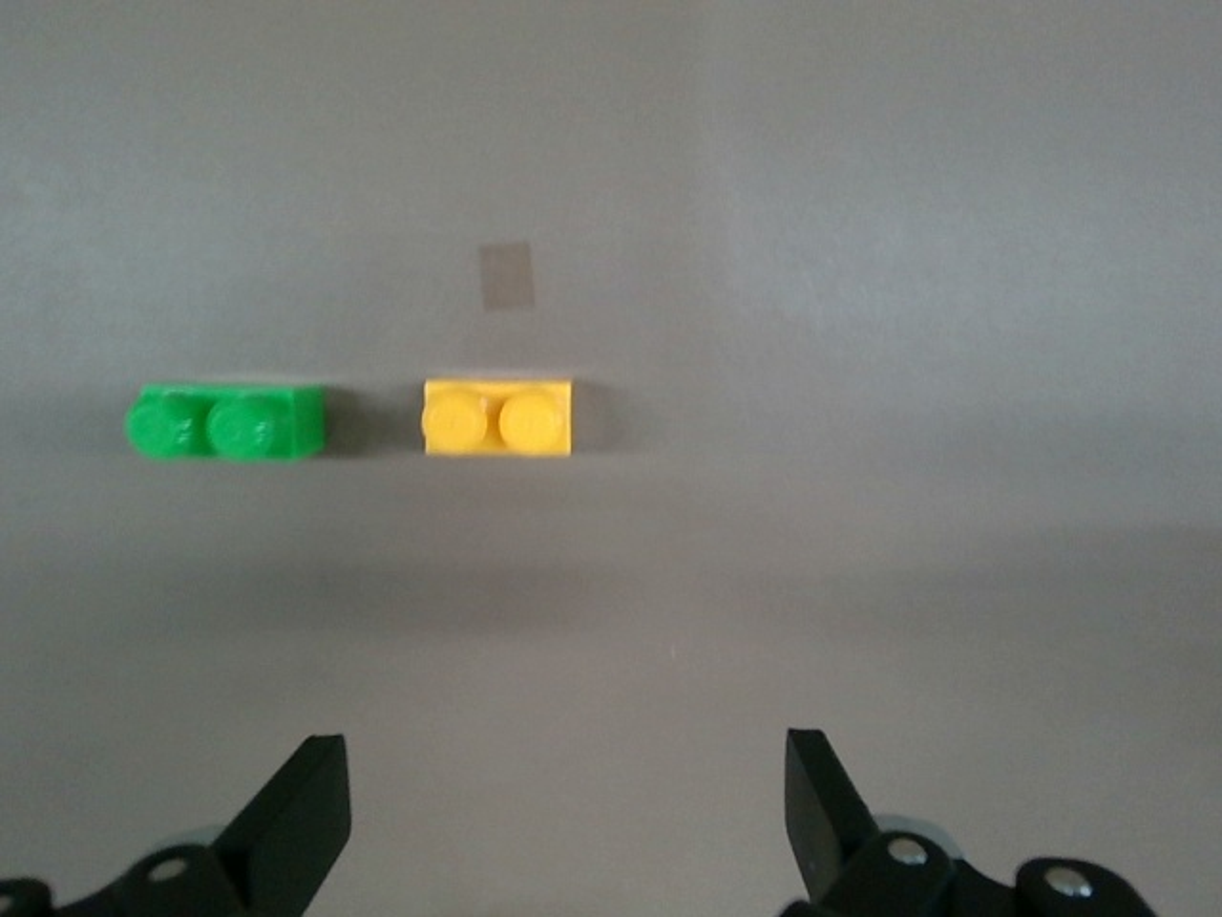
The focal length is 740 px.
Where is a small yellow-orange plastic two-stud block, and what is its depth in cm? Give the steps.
Position in the image: (472, 415)
Edges: (422, 417), (569, 417)
Size in the image = 569 − 422 = 147 px
Physical size ≈ 6.0 cm
Distance = focal length × physical size / size in the image = 740 × 6.0 / 147 = 30.2 cm
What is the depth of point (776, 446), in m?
0.362
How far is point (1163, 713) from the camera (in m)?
0.398
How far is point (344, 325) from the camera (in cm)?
34.2
